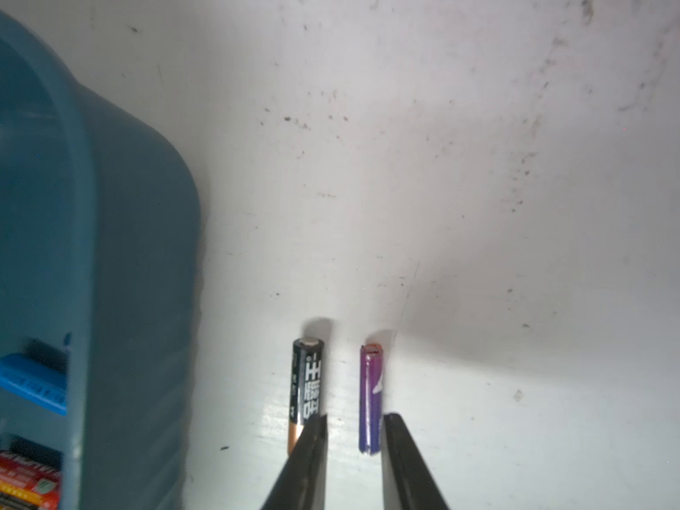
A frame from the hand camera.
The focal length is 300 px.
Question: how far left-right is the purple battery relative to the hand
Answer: right 0.009m

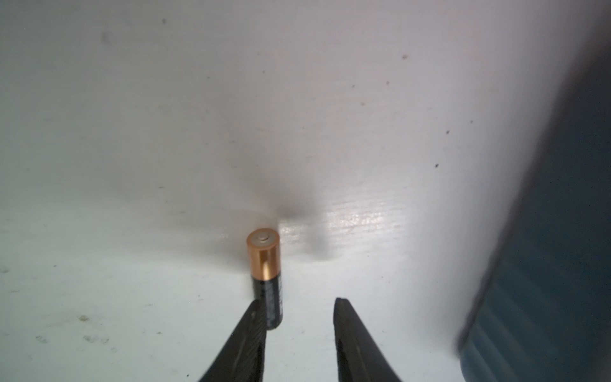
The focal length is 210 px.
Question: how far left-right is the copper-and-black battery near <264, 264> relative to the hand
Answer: left 0.017m

